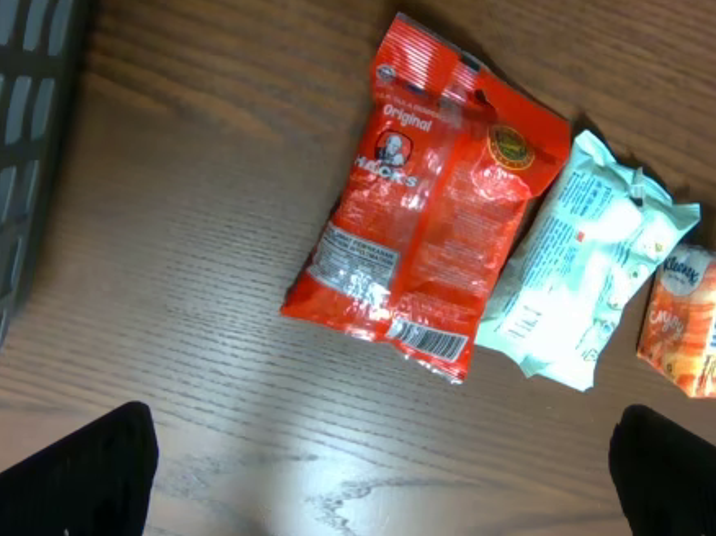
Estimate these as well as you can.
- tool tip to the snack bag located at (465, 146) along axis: 0.182 meters
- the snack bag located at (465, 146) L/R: Right
